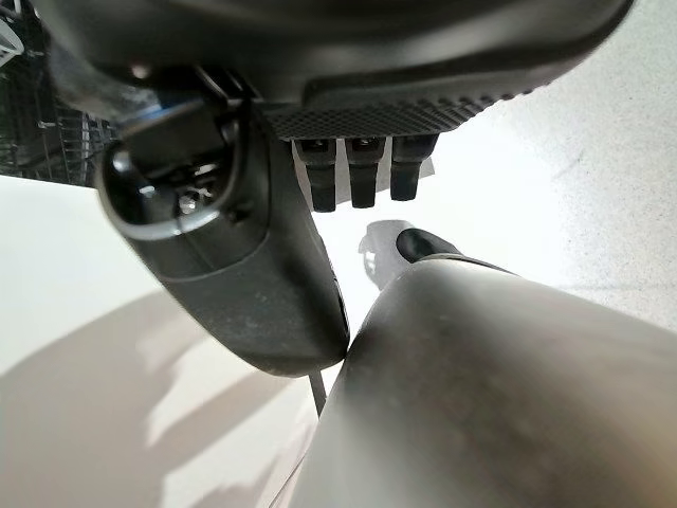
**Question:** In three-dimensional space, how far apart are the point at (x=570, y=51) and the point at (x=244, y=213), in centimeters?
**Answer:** 6.1

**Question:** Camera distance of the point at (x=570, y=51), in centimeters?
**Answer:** 5.3

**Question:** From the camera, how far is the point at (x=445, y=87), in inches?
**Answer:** 2.4

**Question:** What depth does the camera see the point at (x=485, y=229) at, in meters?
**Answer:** 0.588

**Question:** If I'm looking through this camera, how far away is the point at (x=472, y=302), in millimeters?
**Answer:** 92

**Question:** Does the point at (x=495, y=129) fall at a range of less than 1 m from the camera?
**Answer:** yep

